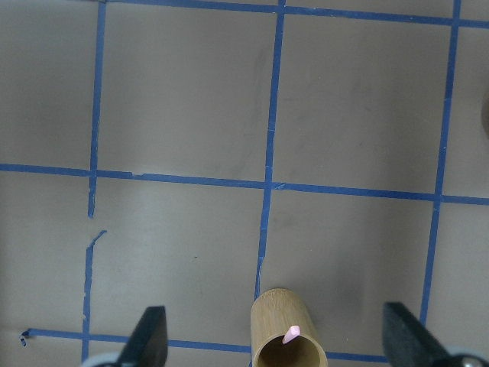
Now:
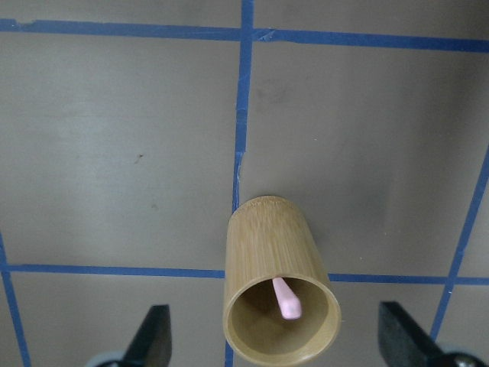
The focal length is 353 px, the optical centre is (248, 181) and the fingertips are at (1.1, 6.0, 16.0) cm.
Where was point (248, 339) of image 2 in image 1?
out of view
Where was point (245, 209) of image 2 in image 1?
[264, 296]
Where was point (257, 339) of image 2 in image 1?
out of view
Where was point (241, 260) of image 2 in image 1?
[264, 326]
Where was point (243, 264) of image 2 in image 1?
[265, 328]
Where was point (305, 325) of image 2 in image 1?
out of view
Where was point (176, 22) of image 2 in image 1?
[226, 177]
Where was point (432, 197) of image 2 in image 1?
[393, 293]
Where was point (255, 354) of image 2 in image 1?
out of view
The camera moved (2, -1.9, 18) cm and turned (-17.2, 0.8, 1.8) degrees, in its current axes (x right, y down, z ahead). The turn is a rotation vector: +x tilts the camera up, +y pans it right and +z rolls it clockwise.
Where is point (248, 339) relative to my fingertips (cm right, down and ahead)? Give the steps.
In image 1: out of view, so can't triangulate
Estimated depth ≈ 26.7 cm
Right of the camera = (x - centre x) · depth / focal length = (248 - 248) · 26.7 / 353 = 0.0 cm
Down from the camera = (y - centre y) · depth / focal length = (339 - 181) · 26.7 / 353 = 12.0 cm
Offset = (right, down, depth) - fingertips = (0.0, 12.0, 26.7) - (1.1, 6.0, 16.0) = (-1.1, 6.0, 10.7) cm
Between the fingers? no
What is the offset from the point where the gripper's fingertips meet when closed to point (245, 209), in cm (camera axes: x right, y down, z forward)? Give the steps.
In image 1: (264, 296)
Lens distortion: small
Corrected for the turn = (264, 296) rotated by (17.2, -0.8, -1.8) degrees = (260, 186)
Parallax in y = 186 - 209 = -23 px
Pixels from centre = 186 - 181 = 5 px
Depth = (focal length · move down - pixels from centre · move ahead) / parallax = (353 · (-1.9) - 5 · 18) / (-23) = (-670.7 - 90) / (-23) = -760.7 / (-23) = 33.1 cm
Right of the camera = (x - centre x) · depth / focal length = (245 - 248) · 33.1 / 353 = -0.3 cm
Down from the camera = (y - centre y) · depth / focal length = (209 - 181) · 33.1 / 353 = 2.6 cm
Offset = (right, down, depth) - fingertips = (-0.3, 2.6, 33.1) - (1.1, 6.0, 16.0) = (-1.4, -3.4, 17.1) cm
Between the fingers? no
